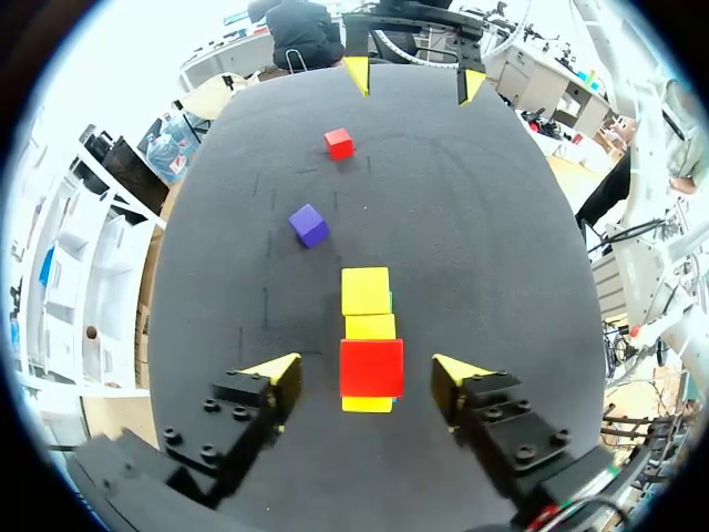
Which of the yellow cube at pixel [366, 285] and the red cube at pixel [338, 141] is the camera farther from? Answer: the red cube
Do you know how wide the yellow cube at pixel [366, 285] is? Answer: roughly 0.030 m
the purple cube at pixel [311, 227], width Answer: roughly 0.031 m
